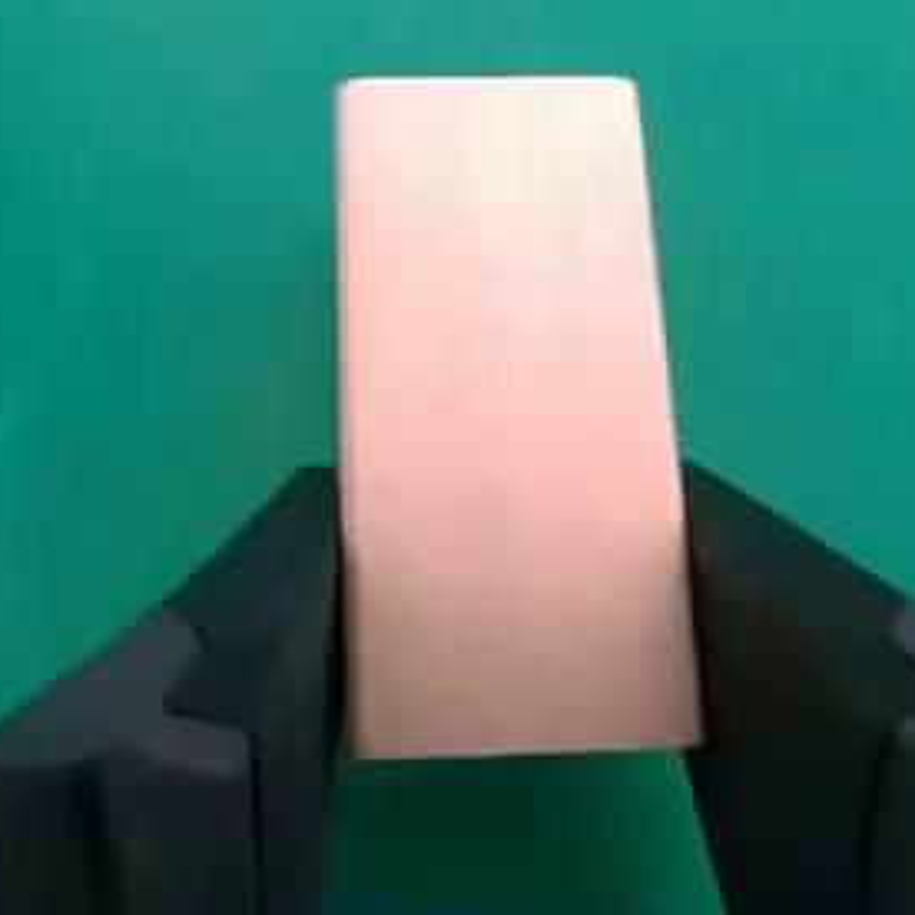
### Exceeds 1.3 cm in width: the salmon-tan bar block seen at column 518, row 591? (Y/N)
Y

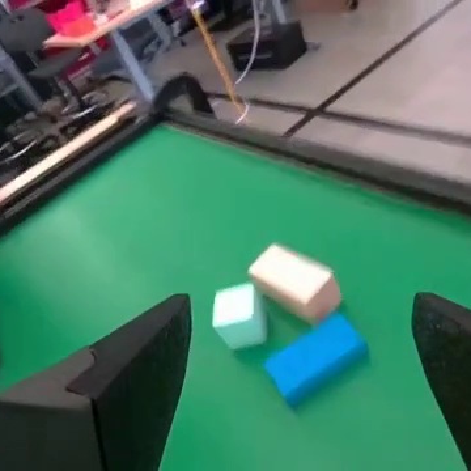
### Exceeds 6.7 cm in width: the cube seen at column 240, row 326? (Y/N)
N

